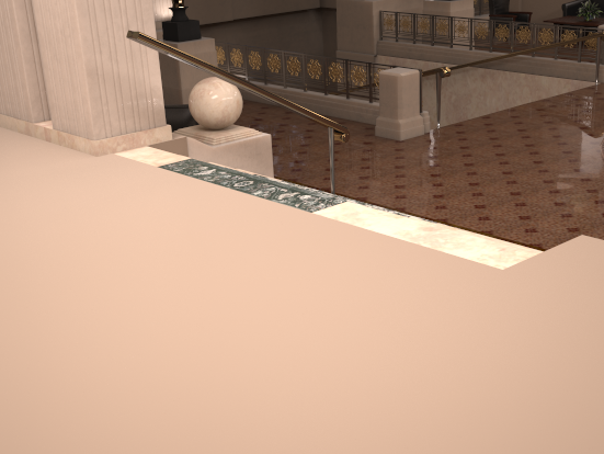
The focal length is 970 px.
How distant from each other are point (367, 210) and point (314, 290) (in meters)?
1.39

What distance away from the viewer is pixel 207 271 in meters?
5.45

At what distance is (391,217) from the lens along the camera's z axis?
619cm

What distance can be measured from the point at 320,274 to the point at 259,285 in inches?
13.9

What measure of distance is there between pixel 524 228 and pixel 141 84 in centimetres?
360

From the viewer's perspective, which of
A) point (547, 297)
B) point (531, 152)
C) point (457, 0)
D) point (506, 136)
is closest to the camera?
point (547, 297)

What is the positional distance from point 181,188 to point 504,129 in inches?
255

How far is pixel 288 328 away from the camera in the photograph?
15.3 feet

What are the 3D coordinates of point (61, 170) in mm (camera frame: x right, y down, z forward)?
(-1865, -429, 7704)

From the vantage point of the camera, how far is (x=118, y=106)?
814 cm

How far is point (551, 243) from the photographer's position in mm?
8382

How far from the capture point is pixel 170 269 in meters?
5.51

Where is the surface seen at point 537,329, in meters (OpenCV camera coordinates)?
(1.11, 0.48, 4.49)

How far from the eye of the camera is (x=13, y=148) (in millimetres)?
8480

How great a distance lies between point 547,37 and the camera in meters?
15.8

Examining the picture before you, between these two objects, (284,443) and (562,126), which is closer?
(284,443)

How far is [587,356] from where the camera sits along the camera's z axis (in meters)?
4.19

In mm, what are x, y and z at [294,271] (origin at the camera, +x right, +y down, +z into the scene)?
(-42, 248, 5373)

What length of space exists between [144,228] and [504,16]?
14.7m

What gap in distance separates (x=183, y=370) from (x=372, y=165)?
711cm

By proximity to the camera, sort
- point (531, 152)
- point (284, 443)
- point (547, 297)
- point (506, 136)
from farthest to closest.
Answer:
point (506, 136), point (531, 152), point (547, 297), point (284, 443)

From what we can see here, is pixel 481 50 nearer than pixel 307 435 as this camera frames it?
No

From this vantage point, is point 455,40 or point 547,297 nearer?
point 547,297
